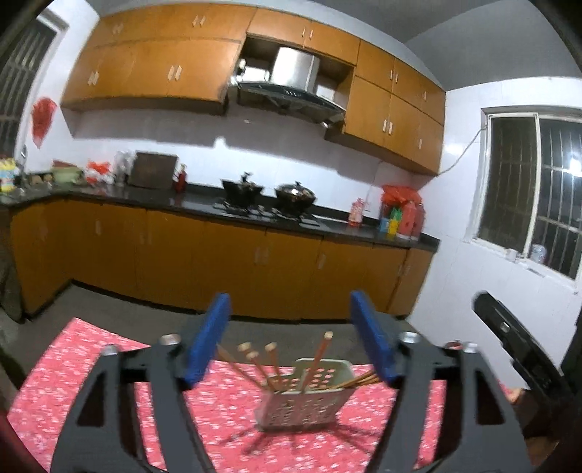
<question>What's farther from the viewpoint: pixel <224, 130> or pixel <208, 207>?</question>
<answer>pixel <224, 130></answer>
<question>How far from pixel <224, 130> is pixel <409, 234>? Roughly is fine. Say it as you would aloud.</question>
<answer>one hundred eighty-eight centimetres</answer>
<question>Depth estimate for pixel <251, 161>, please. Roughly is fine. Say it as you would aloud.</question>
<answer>one hundred seventy-eight centimetres</answer>
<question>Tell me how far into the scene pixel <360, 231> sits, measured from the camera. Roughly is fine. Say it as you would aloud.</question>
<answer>one hundred seventy centimetres</answer>
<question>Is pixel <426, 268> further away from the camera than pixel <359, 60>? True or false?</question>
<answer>true</answer>
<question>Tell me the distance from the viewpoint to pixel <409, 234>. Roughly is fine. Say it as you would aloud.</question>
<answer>one hundred eighty-eight centimetres</answer>
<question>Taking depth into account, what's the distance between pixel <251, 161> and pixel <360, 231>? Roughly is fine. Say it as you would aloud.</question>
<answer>one hundred five centimetres</answer>
